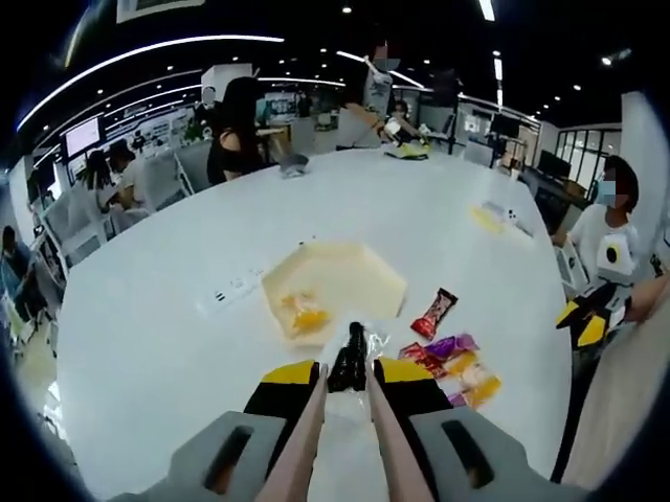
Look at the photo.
1. What's the spatial distance between the hexagonal tray at pixel (333, 290) and the wrapped snacks at pixel (453, 358)?
(a) 21 centimeters (b) 32 centimeters (c) 49 centimeters (d) 75 centimeters
a
2. So how far away from us is the wrapped snacks at pixel (453, 358) in this picture?
(a) 25 centimeters (b) 8 centimeters (c) 14 centimeters (d) 4 centimeters
a
3. Of the surface at (484, 219) and the hexagonal tray at pixel (333, 290), which one is farther from the camera?
(a) the surface at (484, 219) (b) the hexagonal tray at pixel (333, 290)
a
4. Does the gap between the lens and the surface at (348, 103) exceed 70 centimeters?
(a) No (b) Yes
b
